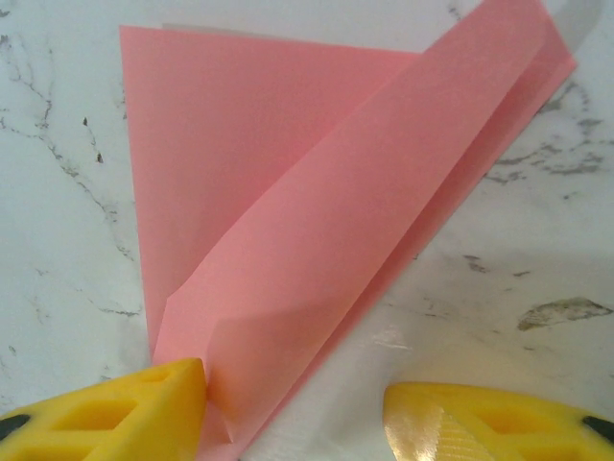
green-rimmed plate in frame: False
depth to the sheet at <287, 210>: 82 millimetres
